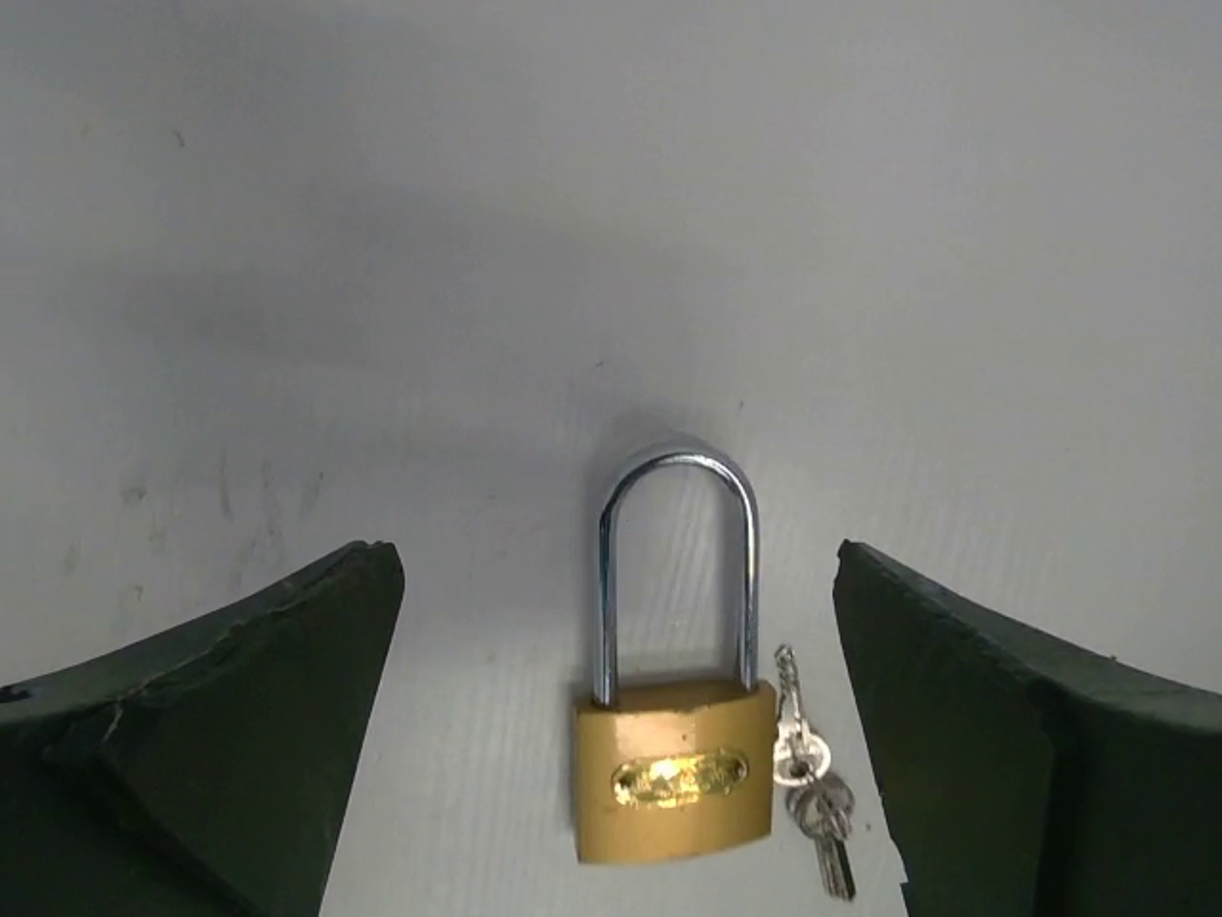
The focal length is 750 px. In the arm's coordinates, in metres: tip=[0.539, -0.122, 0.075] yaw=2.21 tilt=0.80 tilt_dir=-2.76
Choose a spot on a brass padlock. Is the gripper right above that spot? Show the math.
Brass padlock: pixel (673, 765)
Going straight down, the gripper lands at: (565, 513)
Gap right in the image ≈ 0.025 m
Gap up in the image ≈ -0.066 m
Image right, in the arm's axes = (cos(yaw), sin(yaw)) = (cos(2.21), sin(2.21)) = (-0.597, 0.803)
Image up, in the arm's axes = (-sin(yaw), cos(yaw)) = (-0.803, -0.597)
Move = gap right × image right + gap up × image up = 0.025 × (-0.597, 0.803) + (-0.066) × (-0.803, -0.597) = (0.038, 0.059) m
Goal = tip + move = (0.539, -0.122) + (0.038, 0.059) = (0.577, -0.063) m
Distance to move = √(0.038² + 0.059²) = 0.070 m
Lined up (within 0.02 m)? 0.070 ≥ 0.02, so no
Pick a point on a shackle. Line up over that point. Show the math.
Shackle: pixel (690, 453)
Going straight down, the gripper lands at: (565, 513)
Gap right in the image ≈ 0.034 m
Gap up in the image ≈ 0.016 m
Image right, in the arm's axes = (cos(yaw), sin(yaw)) = (cos(2.21), sin(2.21)) = (-0.597, 0.803)
Image up, in the arm's axes = (-sin(yaw), cos(yaw)) = (-0.803, -0.597)
Move = gap right × image right + gap up × image up = 0.034 × (-0.597, 0.803) + 0.016 × (-0.803, -0.597) = (-0.033, 0.018) m
Goal = tip + move = (0.539, -0.122) + (-0.033, 0.018) = (0.506, -0.104) m
Distance to move = √((-0.033)² + 0.018²) = 0.038 m
Lined up already (within 0.02 m)? 0.038 ≥ 0.02, so no
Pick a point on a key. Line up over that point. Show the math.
Key: pixel (799, 753)
Going straight down, the gripper lands at: (565, 513)
Gap right in the image ≈ 0.071 m
Gap up in the image ≈ -0.076 m
Image right, in the arm's axes = (cos(yaw), sin(yaw)) = (cos(2.21), sin(2.21)) = (-0.597, 0.803)
Image up, in the arm's axes = (-sin(yaw), cos(yaw)) = (-0.803, -0.597)
Move = gap right × image right + gap up × image up = 0.071 × (-0.597, 0.803) + (-0.076) × (-0.803, -0.597) = (0.019, 0.102) m
Goal = tip + move = (0.539, -0.122) + (0.019, 0.102) = (0.558, -0.020) m
Distance to move = √(0.019² + 0.102²) = 0.104 m
Lined up already (within 0.02 m)? 0.104 ≥ 0.02, so no
